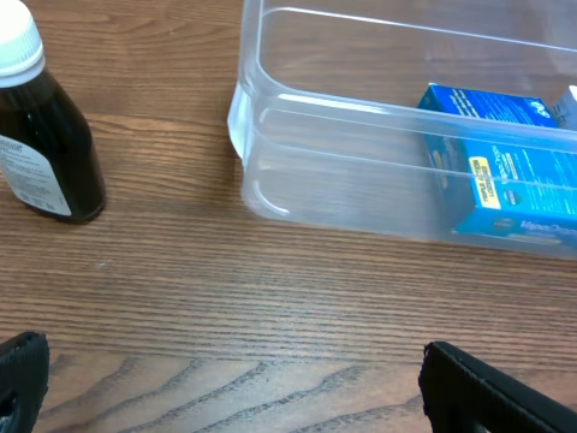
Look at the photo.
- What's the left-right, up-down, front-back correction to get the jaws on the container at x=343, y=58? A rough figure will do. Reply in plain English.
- Relative to the gripper's fingertips, the container at x=343, y=58 is positioned 94 millimeters to the right, 48 millimeters up and 292 millimeters forward.
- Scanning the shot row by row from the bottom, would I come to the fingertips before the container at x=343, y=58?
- Yes.
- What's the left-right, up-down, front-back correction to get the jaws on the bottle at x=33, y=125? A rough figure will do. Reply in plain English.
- Relative to the gripper's fingertips, the bottle at x=33, y=125 is positioned 84 millimeters to the left, 35 millimeters up and 92 millimeters forward.
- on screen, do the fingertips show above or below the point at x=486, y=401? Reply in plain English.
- The fingertips appear above the point at x=486, y=401 in the picture.
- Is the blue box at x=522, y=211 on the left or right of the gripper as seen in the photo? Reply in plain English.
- With the gripper as reference, the blue box sits to the right.
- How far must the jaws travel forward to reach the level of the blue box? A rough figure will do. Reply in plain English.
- For the fingertips to be even with the blue box, the arm must advance 110 millimeters.
